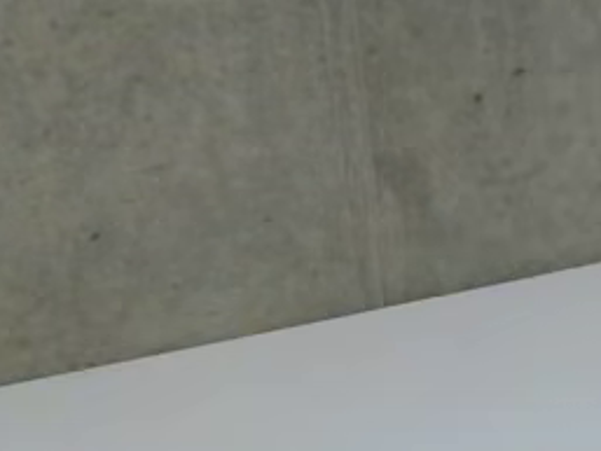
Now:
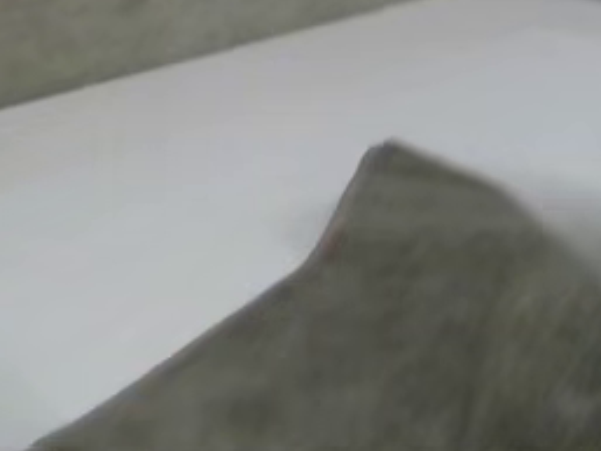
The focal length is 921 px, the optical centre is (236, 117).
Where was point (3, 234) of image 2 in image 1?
out of view
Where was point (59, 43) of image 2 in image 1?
[535, 222]
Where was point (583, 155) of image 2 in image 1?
out of view
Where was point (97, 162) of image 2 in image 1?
out of view
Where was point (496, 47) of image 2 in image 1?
out of view
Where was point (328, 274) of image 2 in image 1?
out of view
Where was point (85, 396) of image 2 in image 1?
out of view
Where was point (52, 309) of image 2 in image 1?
out of view
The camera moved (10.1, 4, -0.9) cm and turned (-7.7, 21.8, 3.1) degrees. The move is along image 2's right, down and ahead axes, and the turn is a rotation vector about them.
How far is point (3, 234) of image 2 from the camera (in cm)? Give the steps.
In image 1: out of view, so can't triangulate
Depth: about 53.4 cm
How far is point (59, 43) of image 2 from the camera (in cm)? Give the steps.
In image 1: (535, 222)
Lens distortion: small
Without the rotation = (535, 222) rotated by (7.7, -21.8, -3.1) degrees = (175, 88)
Parallax in x = 175 - 59 = 116 px
Pixels from centre = 175 - 236 = -61 px
Depth = (focal length * move right - pixels from centre * move ahead) / parallax = (921 * 10.1 - (-61) * (-0.9)) / 116 = (9302.1 - 54.9) / 116 = 9247.2 / 116 = 79.7 cm
